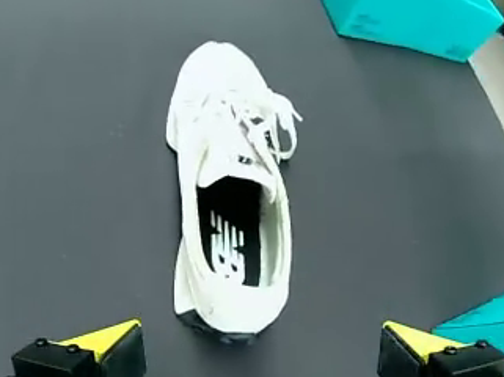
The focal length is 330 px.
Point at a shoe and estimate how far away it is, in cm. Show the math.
Position in the image: (226, 126)
Opposite edges: (179, 186), (284, 192)
Apparent size = sqrt((284 - 179)^2 + (192 - 186)^2) = 105 px
True size: about 7.6 cm
Depth = focal length * true size / apparent size = 330 * 7.6 / 105 = 23.9 cm
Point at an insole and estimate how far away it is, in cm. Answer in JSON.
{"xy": [230, 204], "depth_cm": 27.4}
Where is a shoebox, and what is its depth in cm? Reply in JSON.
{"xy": [424, 5], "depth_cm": 38.1}
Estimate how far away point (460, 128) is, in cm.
44.8
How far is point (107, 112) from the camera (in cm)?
32.0
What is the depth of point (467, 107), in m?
0.474
